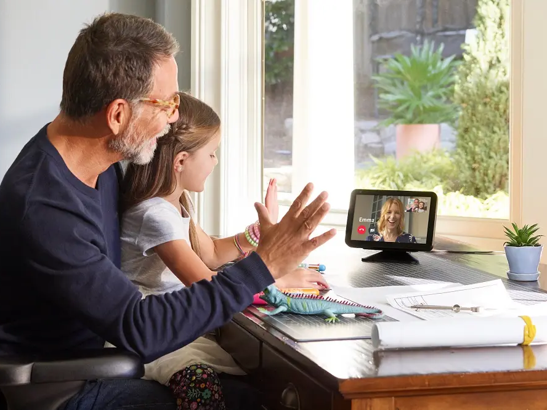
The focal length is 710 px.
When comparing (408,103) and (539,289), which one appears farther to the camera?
(408,103)

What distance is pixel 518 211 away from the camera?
2344 mm

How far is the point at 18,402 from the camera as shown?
113 centimetres

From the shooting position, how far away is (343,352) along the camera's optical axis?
1023 mm

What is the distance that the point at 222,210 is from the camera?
2997 mm

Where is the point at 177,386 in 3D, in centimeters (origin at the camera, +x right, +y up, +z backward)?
(-18, -34, -130)

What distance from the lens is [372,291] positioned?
1.46 meters

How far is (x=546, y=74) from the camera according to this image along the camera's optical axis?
2235mm

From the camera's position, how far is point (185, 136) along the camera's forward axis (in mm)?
1779

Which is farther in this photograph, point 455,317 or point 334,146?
point 334,146

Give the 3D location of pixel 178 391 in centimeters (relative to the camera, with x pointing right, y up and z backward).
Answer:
(-17, -34, -129)

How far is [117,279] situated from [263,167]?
2.08 m

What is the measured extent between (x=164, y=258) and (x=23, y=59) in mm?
1475

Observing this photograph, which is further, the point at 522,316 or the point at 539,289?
the point at 539,289

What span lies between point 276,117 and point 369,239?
55.4 inches

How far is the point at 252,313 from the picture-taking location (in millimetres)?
1304

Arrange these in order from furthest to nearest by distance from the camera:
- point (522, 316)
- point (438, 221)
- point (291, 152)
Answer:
point (291, 152), point (438, 221), point (522, 316)

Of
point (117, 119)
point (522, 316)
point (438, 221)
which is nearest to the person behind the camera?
point (522, 316)

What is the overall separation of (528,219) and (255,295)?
1254mm

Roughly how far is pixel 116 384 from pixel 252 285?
305 mm

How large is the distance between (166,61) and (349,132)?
1837mm

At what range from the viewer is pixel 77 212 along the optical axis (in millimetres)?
1191

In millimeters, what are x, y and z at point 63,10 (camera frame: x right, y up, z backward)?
(-833, 775, -2808)
